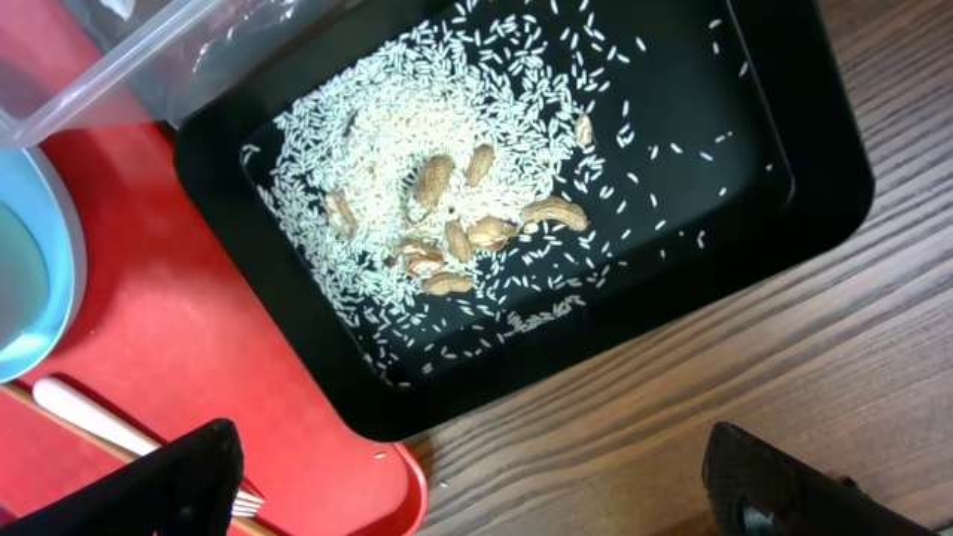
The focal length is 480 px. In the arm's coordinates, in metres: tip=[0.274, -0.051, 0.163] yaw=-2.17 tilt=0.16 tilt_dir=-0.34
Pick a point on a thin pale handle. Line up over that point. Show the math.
Thin pale handle: at (57, 396)
Going straight down, the gripper lands at: (486, 249)
Gap right in the image ≈ -0.264 m
Gap up in the image ≈ -0.101 m
Image right, in the arm's axes = (cos(yaw), sin(yaw)) = (cos(-2.17), sin(-2.17)) = (-0.564, -0.826)
Image up, in the arm's axes = (-sin(yaw), cos(yaw)) = (0.826, -0.564)
Move = gap right * image right + gap up * image up = -0.264 * (-0.564, -0.826) + (-0.101) * (0.826, -0.564) = (0.065, 0.275) m
Goal = tip + move = (0.274, -0.051) + (0.065, 0.275) = (0.339, 0.224) m
Length of the move = sqrt(0.065^2 + 0.275^2) = 0.283 m
Already lined up (within 0.02 m)? 0.283 >= 0.02, so no
